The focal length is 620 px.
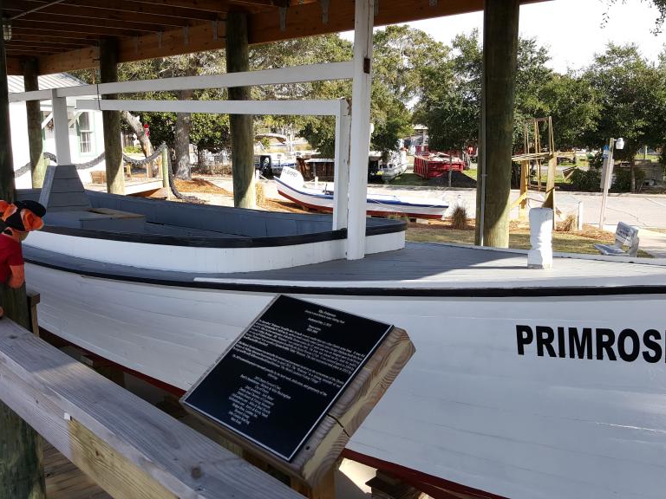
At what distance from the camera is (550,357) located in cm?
289

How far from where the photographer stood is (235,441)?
2.12 metres

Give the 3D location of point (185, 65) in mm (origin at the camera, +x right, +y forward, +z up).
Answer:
(-5103, 21636, 6366)

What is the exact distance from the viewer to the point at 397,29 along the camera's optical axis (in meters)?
33.6

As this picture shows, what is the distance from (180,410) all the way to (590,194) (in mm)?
25040

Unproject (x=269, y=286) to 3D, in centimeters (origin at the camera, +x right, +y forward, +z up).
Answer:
(-36, 350, -21)

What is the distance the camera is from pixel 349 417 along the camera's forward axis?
6.62 ft

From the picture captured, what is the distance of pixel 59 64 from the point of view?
40.8 feet

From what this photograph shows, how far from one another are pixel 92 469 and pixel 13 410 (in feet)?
2.65

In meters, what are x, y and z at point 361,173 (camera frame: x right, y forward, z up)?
(0.19, 4.08, 0.50)

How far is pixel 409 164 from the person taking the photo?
45.7 metres

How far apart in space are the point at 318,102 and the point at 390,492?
2497 mm

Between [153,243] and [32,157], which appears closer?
[153,243]

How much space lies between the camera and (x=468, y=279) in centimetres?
313

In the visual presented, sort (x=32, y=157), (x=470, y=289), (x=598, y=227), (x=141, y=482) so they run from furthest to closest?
(x=598, y=227) → (x=32, y=157) → (x=470, y=289) → (x=141, y=482)

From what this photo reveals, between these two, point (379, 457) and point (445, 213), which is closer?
point (379, 457)

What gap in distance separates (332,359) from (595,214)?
748 inches

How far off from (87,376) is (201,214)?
4.13 metres

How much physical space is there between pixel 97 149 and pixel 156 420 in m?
24.3

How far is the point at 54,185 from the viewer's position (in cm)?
640

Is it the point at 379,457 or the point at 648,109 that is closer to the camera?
the point at 379,457

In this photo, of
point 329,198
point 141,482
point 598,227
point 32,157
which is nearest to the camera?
point 141,482

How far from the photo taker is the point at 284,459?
193 cm
